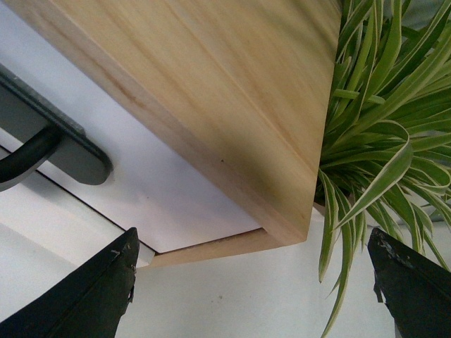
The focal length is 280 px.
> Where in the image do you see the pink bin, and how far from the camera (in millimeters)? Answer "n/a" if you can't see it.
n/a
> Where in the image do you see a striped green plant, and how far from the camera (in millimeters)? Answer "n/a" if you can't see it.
(380, 141), 234 mm
